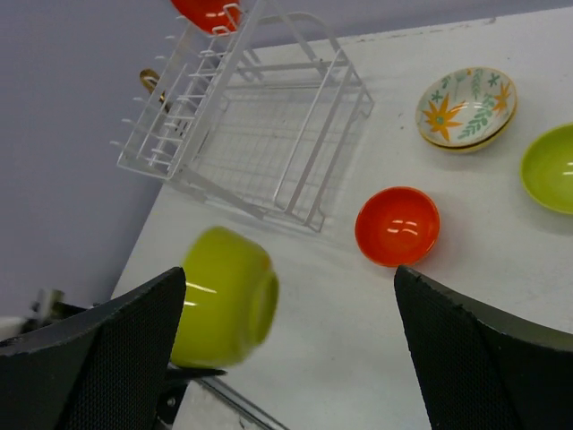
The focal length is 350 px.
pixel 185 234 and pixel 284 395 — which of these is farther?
pixel 185 234

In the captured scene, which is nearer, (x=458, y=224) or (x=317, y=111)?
(x=458, y=224)

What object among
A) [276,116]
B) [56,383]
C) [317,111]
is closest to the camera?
[56,383]

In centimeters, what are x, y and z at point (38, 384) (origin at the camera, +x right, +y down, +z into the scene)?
(-4.5, 2.9, 6.2)

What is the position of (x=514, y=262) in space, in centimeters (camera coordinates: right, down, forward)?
(26.6, 5.1, 42.0)

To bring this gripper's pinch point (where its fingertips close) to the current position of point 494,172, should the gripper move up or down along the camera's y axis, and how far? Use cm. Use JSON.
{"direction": "up", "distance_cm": 8.2}

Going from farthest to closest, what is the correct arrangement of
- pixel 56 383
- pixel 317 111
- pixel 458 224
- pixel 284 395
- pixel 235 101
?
pixel 235 101 > pixel 317 111 > pixel 284 395 > pixel 458 224 > pixel 56 383

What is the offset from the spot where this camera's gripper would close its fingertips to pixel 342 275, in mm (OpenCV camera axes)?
(76, 66, 387)

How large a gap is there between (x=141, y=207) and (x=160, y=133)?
223 mm

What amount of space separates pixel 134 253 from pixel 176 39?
0.544m

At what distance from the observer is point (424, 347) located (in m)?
0.114

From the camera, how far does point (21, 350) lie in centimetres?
6.2

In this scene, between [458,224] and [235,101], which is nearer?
[458,224]

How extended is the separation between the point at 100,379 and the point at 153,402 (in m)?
0.037

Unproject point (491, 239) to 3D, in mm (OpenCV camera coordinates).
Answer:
(251, 24, 443)

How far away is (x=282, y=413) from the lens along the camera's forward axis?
509mm

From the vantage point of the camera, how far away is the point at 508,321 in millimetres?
85

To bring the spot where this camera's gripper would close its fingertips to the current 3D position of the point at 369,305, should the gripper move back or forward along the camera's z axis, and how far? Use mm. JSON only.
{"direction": "forward", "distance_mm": 348}

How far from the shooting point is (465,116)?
497mm

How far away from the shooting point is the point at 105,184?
32.12 inches

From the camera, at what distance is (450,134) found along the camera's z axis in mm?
498

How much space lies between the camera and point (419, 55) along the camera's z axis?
1.976 ft

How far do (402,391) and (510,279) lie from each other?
189mm

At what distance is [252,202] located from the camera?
693 millimetres

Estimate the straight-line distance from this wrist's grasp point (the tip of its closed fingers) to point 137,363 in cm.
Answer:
6.9

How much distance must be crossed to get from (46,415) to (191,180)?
402 mm

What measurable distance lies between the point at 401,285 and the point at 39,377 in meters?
0.116
